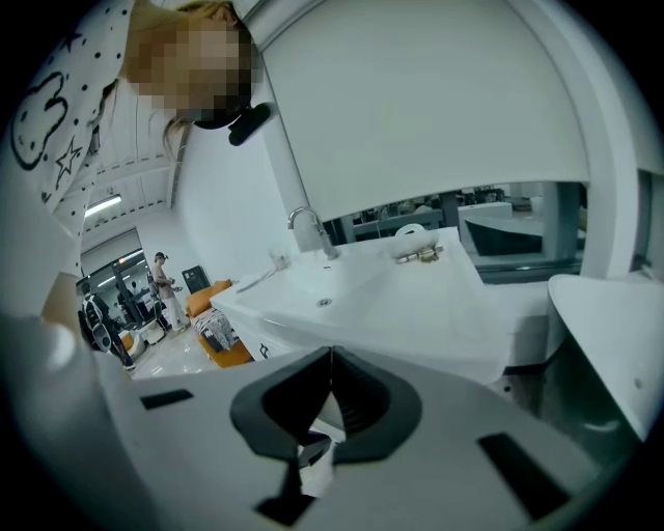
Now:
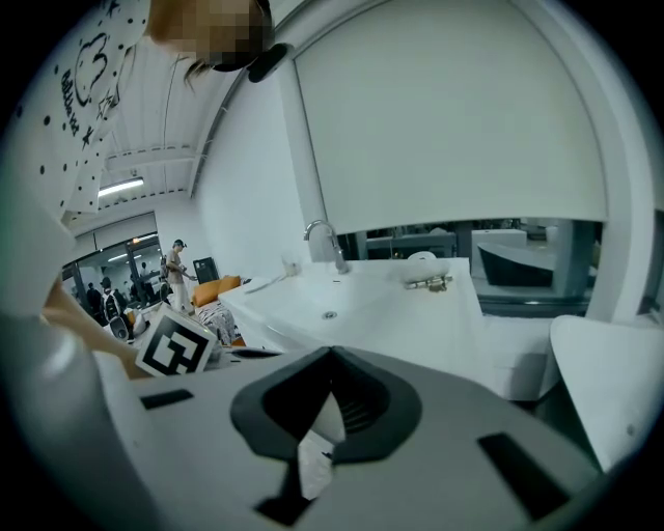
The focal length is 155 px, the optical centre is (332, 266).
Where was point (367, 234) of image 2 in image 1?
[353, 221]
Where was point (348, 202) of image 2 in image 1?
[329, 188]
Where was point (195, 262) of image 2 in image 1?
[184, 273]
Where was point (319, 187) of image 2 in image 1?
[298, 176]
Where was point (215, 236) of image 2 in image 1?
[199, 244]
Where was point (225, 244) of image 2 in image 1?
[210, 250]
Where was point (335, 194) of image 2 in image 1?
[315, 181]
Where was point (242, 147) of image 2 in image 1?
[215, 147]
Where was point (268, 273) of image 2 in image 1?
[257, 270]
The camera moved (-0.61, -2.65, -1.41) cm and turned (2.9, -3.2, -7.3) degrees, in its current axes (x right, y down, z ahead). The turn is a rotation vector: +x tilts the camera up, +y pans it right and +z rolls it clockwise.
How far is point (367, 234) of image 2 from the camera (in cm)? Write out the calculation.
Match in image 1: (353, 221)
Lens distortion: small
With the camera's turn undone = (353, 221) rotated by (-2.9, 3.2, 7.3) degrees = (367, 233)
Parallax in y = 233 - 234 = -1 px, too small to triangulate
Depth by eye ~ 150.4 cm
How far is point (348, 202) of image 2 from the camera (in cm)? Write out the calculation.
Match in image 1: (329, 188)
Lens distortion: small
With the camera's turn undone = (329, 188) rotated by (-2.9, 3.2, 7.3) degrees = (347, 198)
Parallax in y = 198 - 202 = -4 px, too small to triangulate
Depth by eye ~ 84.9 cm
